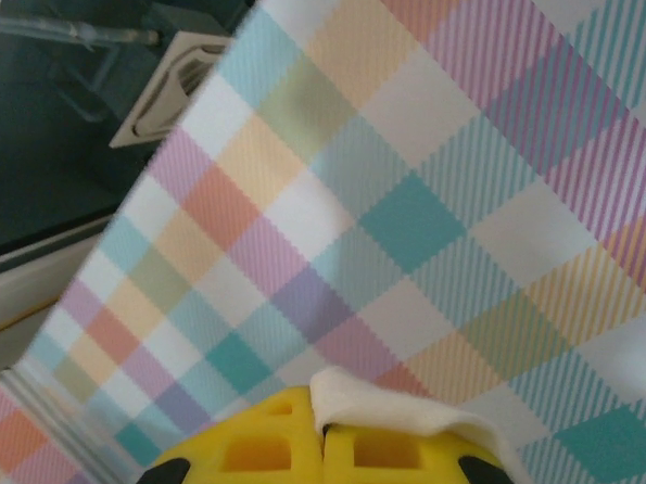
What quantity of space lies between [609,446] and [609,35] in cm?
43.8

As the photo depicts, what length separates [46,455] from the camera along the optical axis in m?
0.803

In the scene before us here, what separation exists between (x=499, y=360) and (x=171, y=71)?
2.513 m

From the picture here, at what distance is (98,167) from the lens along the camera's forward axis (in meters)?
3.109

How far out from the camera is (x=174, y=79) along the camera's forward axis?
2.545m

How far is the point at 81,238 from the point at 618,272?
3099 mm

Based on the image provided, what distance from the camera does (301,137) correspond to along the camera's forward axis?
48.5 centimetres

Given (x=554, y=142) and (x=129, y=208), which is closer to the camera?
(x=554, y=142)

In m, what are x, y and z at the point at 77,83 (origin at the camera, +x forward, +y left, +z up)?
(2.613, 1.522, 0.987)

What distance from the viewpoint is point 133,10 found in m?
2.463

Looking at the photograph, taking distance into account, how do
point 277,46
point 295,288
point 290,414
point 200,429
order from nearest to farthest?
point 290,414 < point 277,46 < point 295,288 < point 200,429

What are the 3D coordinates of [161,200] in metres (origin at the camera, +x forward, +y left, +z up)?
(0.580, 0.222, 0.057)

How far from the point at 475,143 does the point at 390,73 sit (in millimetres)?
110

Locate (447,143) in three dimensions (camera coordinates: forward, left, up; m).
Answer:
(0.437, -0.127, 0.100)

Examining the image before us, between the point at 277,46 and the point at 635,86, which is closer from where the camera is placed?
the point at 635,86

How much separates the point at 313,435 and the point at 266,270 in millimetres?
500

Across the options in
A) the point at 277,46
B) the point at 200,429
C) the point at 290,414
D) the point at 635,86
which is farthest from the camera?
the point at 200,429

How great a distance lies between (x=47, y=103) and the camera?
2.621m

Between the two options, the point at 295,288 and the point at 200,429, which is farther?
the point at 200,429

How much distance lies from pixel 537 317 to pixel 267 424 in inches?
18.37

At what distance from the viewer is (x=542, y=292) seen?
456 mm

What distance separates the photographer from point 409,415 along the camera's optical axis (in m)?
0.072

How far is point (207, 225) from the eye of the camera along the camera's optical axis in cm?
57.0
